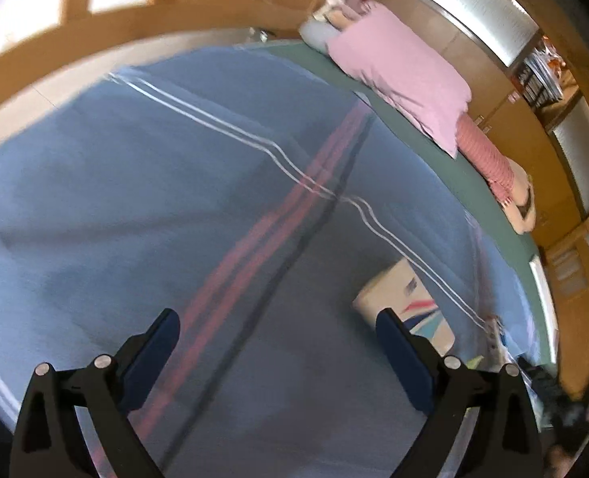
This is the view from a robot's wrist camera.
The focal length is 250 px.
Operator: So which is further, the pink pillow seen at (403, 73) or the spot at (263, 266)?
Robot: The pink pillow seen at (403, 73), by depth.
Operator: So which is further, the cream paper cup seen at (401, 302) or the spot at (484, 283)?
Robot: The spot at (484, 283), by depth.
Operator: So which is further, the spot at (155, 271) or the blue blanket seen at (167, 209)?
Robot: The blue blanket seen at (167, 209), by depth.
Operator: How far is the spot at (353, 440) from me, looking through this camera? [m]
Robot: Roughly 0.132 metres.
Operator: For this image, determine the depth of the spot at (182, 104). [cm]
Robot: The spot at (182, 104) sits about 22.0 centimetres away.
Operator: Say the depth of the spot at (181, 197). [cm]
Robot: That's 16.8 centimetres.
